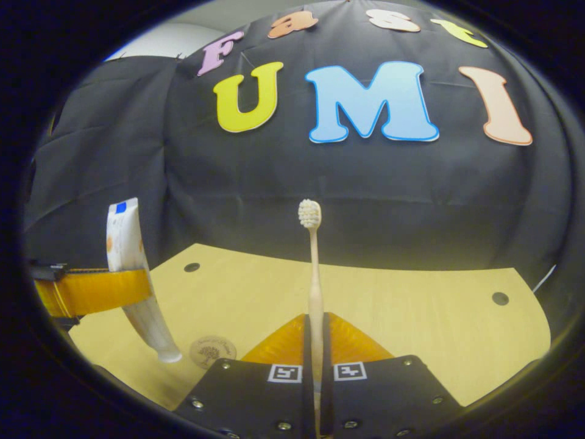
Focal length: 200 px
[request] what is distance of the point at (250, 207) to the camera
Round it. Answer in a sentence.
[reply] The point at (250, 207) lies at roughly 70 cm from the camera.
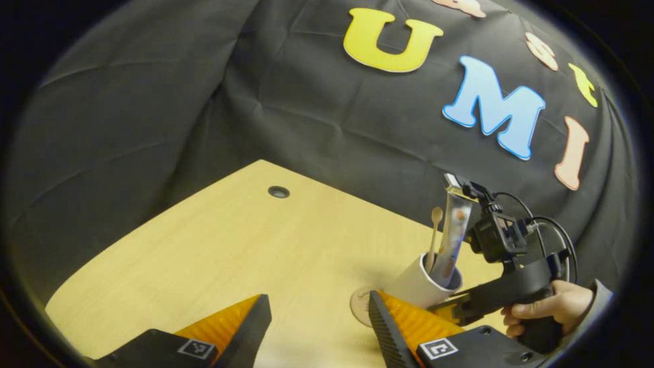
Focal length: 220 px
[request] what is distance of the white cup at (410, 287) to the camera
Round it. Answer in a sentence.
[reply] The white cup at (410, 287) lies at roughly 27 cm from the camera.
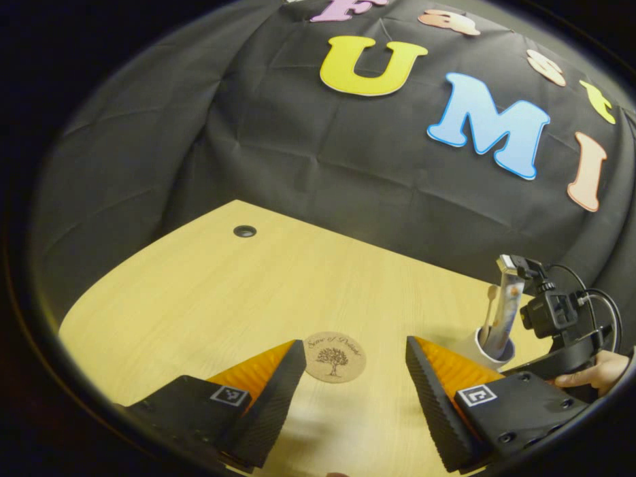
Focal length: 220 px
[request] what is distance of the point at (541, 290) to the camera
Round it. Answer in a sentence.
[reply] The point at (541, 290) lies at roughly 17 cm from the camera.
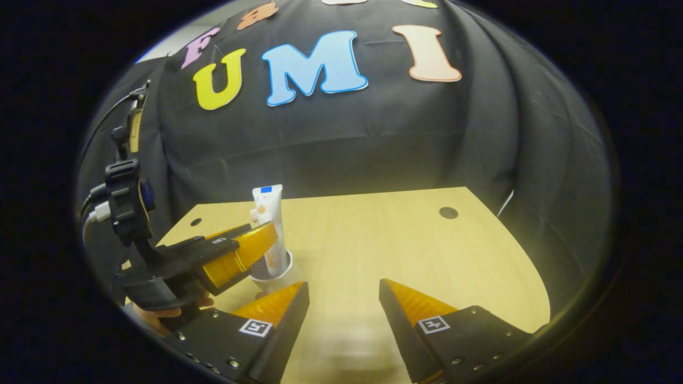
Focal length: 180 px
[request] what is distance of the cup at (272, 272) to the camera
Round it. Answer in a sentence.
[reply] The cup at (272, 272) lies at roughly 23 cm from the camera.
